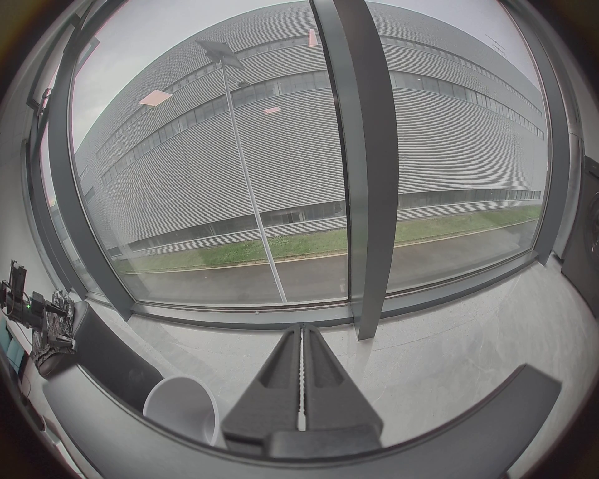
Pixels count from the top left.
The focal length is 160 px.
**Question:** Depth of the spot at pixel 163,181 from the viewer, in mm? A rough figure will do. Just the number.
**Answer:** 441

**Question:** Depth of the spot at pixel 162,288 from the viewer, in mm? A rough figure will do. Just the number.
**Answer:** 688

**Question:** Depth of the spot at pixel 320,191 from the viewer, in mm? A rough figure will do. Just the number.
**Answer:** 451

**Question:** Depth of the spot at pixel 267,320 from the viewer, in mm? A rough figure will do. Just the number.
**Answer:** 612

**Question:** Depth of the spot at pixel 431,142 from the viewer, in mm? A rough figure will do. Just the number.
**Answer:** 352

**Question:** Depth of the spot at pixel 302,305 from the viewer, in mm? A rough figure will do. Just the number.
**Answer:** 646

